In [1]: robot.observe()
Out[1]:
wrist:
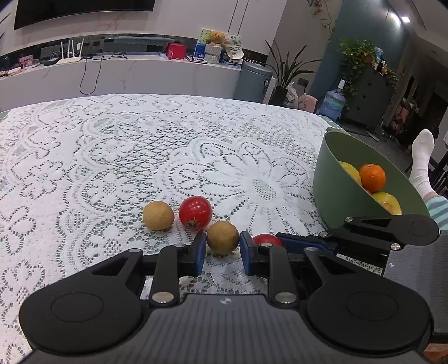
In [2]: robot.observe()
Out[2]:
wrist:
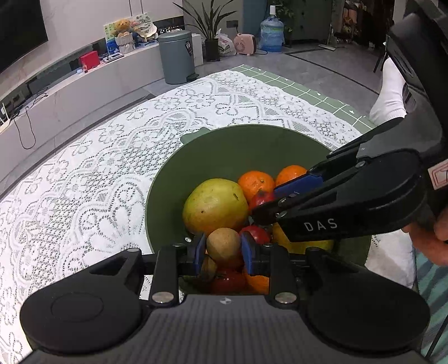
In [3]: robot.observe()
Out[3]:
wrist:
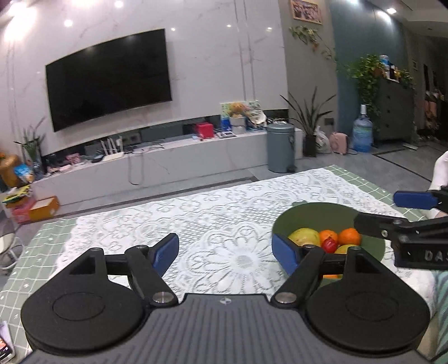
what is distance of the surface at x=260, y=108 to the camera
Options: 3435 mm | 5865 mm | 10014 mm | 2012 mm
2012 mm

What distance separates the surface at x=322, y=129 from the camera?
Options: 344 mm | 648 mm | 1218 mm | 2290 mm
2290 mm

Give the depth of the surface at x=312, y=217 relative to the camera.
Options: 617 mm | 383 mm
383 mm

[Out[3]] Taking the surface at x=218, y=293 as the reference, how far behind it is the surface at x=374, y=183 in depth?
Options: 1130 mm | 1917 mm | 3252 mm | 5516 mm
1130 mm

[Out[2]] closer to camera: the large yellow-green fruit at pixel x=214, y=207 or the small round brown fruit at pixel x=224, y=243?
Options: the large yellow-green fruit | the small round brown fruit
the small round brown fruit

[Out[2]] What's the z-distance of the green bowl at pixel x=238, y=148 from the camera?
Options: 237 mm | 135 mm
237 mm

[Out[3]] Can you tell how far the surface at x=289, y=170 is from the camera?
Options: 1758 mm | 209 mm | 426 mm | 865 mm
1758 mm

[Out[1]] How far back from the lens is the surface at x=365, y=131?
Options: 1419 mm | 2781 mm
2781 mm

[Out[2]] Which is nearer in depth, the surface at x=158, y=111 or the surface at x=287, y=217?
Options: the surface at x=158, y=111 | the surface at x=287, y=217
the surface at x=287, y=217

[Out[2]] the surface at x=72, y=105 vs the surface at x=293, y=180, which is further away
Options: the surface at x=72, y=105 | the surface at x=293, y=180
the surface at x=72, y=105

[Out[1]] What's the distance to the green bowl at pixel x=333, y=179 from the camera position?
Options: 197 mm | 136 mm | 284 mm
197 mm

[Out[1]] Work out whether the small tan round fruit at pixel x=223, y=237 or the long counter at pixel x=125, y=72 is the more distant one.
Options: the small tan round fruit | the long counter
the long counter

